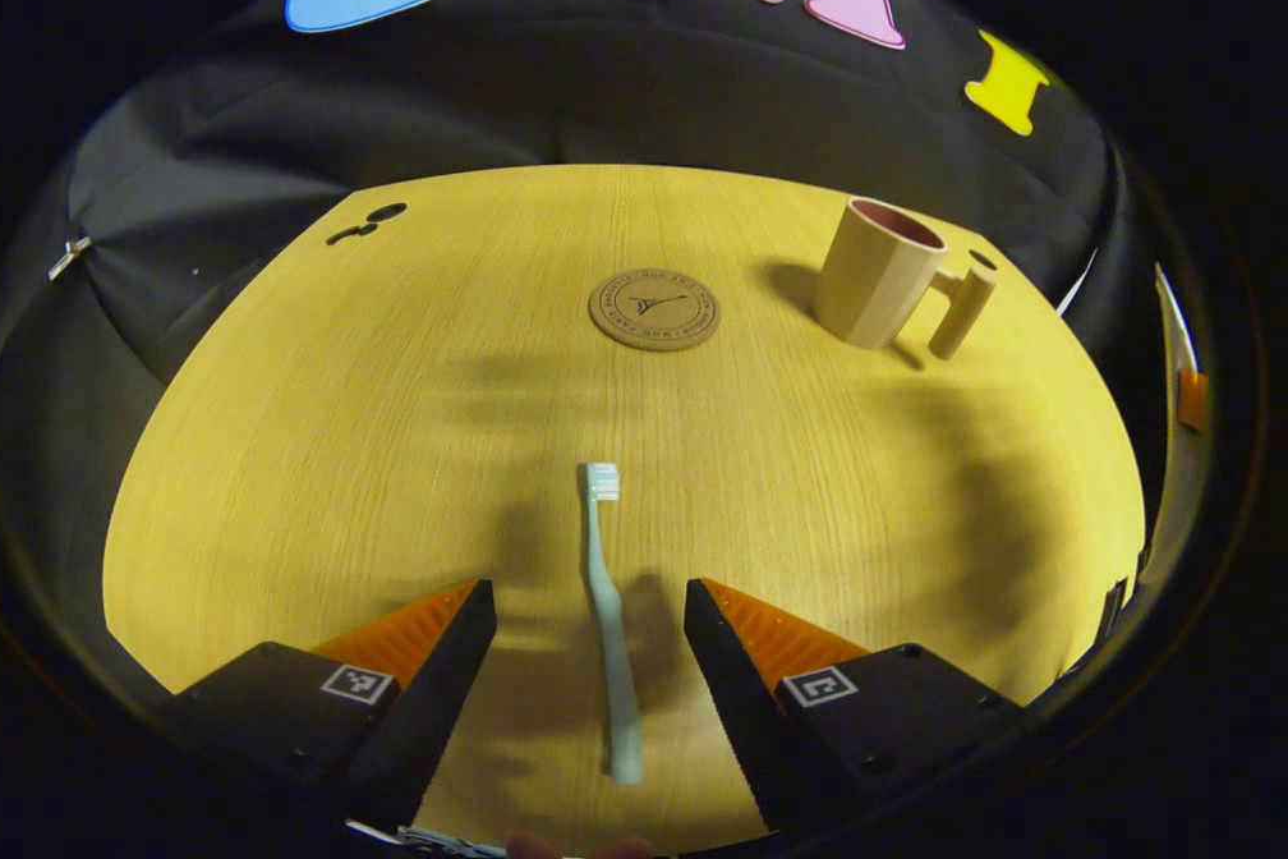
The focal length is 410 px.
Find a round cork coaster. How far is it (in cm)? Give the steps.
Pixel: (654, 307)
Edges: (589, 309), (718, 309)
Size in pixels = 718 - 589 = 129 px
Physical size ≈ 9.4 cm
Distance = focal length × physical size / size in pixels = 410 × 9.4 / 129 = 29.9 cm
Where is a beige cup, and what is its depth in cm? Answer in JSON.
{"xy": [882, 266], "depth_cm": 19.9}
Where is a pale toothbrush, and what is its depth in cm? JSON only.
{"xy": [598, 471], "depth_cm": 20.2}
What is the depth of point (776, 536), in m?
0.179
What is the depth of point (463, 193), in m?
0.452
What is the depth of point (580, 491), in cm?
20.0
